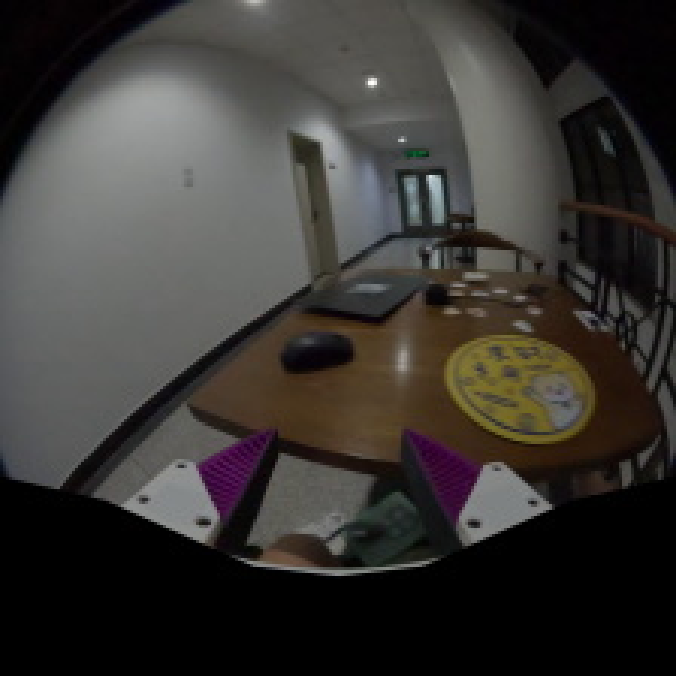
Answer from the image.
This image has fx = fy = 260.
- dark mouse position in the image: 318,351
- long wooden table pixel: 378,393
